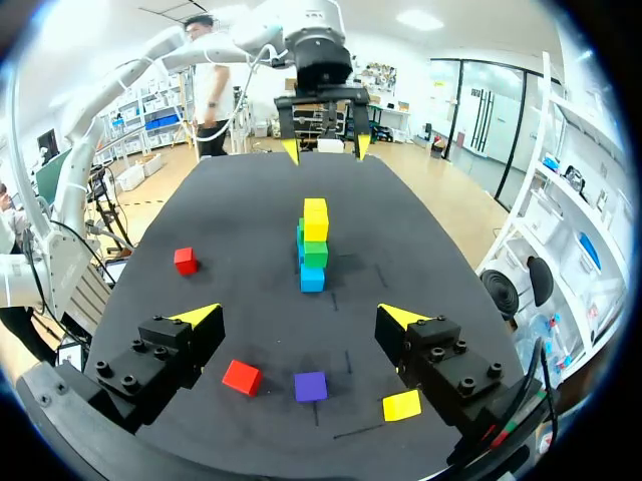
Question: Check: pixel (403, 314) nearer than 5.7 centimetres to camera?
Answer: no

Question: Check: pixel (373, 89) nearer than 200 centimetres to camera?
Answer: no

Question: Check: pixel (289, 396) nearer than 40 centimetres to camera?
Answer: yes

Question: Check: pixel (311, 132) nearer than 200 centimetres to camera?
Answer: no

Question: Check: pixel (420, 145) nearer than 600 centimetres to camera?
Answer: yes

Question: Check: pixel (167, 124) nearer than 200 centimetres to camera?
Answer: no

